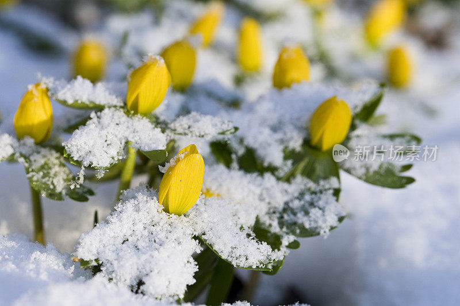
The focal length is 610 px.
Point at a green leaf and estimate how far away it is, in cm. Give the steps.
Position in the image: (227, 261)
Edges: (197, 236), (269, 270)
Size in pixels = sqrt((269 - 197)^2 + (270 - 236)^2) = 80 px
Physical size: about 2.1 cm
Depth = focal length * physical size / size in pixels = 610 * 2.1 / 80 = 16.0 cm
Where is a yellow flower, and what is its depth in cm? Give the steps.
Position in the image: (182, 181)
Edges: (171, 213), (195, 145)
Size in pixels = sqrt((195 - 171)^2 + (213 - 145)^2) = 72 px
Physical size: about 1.9 cm
Depth = focal length * physical size / size in pixels = 610 * 1.9 / 72 = 16.1 cm
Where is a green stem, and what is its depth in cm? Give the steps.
Position in the image: (37, 217)
Edges: (31, 186), (42, 244)
Size in pixels = sqrt((42 - 31)^2 + (244 - 186)^2) = 59 px
Physical size: about 1.8 cm
Depth = focal length * physical size / size in pixels = 610 * 1.8 / 59 = 18.6 cm
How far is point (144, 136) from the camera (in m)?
0.168
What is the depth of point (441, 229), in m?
0.212
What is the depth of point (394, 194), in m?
0.239
